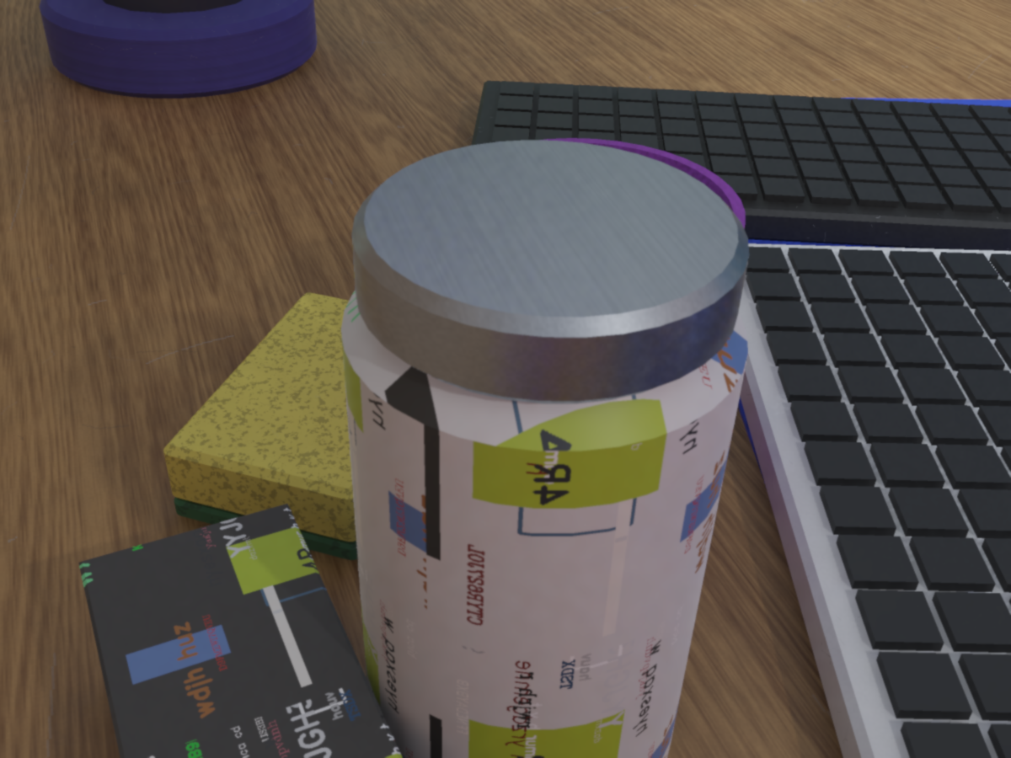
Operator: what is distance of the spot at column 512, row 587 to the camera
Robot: about 172 millimetres
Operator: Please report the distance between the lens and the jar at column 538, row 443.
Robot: about 155 millimetres
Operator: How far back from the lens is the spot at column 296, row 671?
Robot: about 212 millimetres
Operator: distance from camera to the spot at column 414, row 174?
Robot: about 181 millimetres
